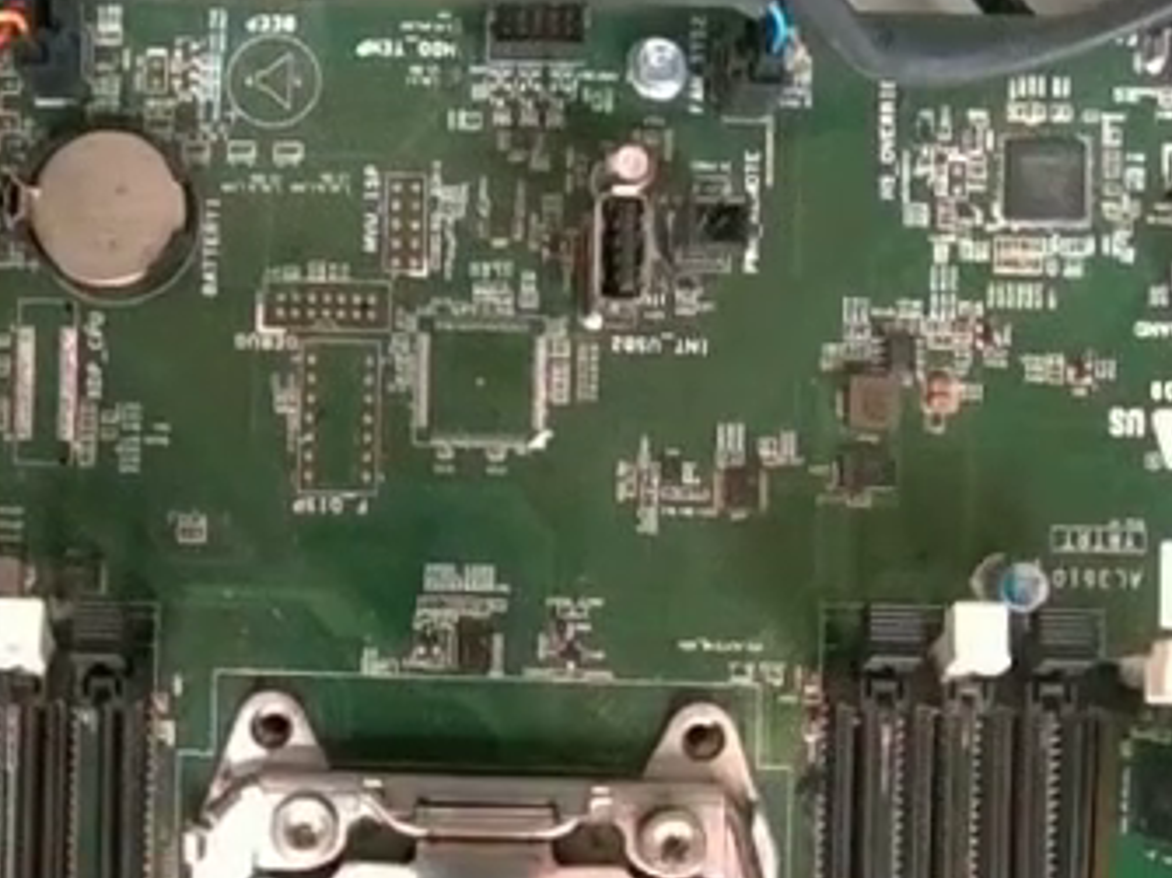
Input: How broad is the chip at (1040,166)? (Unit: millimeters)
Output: 12 millimeters
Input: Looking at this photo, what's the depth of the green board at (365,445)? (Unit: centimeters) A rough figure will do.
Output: 18 centimeters
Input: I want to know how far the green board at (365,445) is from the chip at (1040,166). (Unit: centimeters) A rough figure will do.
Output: 10 centimeters
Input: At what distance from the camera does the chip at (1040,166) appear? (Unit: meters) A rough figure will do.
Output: 0.18 meters
